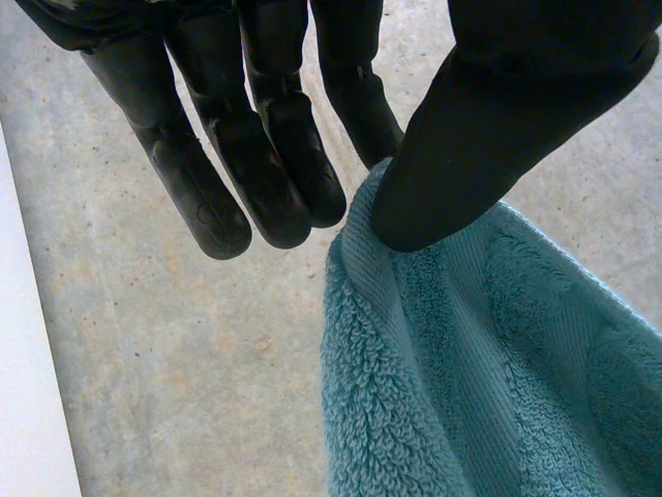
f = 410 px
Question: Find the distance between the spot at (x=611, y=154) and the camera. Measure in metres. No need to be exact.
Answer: 0.79 m

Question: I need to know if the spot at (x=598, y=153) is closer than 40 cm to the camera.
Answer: nope

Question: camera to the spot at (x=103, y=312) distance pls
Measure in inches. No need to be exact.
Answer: 26 in

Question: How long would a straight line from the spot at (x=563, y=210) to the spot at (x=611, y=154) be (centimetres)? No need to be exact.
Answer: 17 cm

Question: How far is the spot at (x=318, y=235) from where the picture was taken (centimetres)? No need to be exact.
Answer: 72 cm

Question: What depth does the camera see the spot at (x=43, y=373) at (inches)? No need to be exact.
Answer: 24 in

